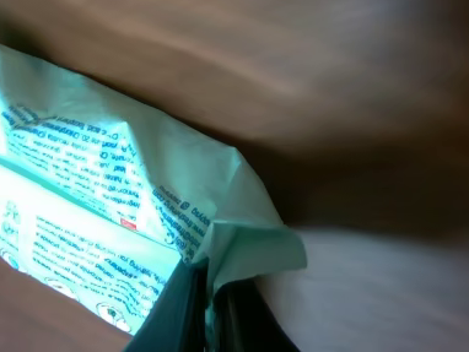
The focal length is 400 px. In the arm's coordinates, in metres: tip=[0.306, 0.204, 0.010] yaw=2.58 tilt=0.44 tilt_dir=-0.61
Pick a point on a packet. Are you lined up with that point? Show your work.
Packet: at (104, 196)
Spot straight below the gripper: (242, 228)
Error right in the picture ≈ -0.027 m
Error up in the picture ≈ 0.016 m
Picture right, in the arm's axes = (cos(yaw), sin(yaw)) = (cos(2.58), sin(2.58)) = (-0.846, 0.533)
Picture up, in the arm's axes = (-sin(yaw), cos(yaw)) = (-0.533, -0.846)
Move = error right × picture right + error up × picture up = -0.027 × (-0.846, 0.533) + 0.016 × (-0.533, -0.846) = (0.014, -0.028) m
Goal = tip + move = (0.306, 0.204) + (0.014, -0.028) = (0.320, 0.176) m
Distance to move = √(0.014² + (-0.028)²) = 0.031 m
Lined up (within 0.02 m)? 0.031 ≥ 0.02, so no
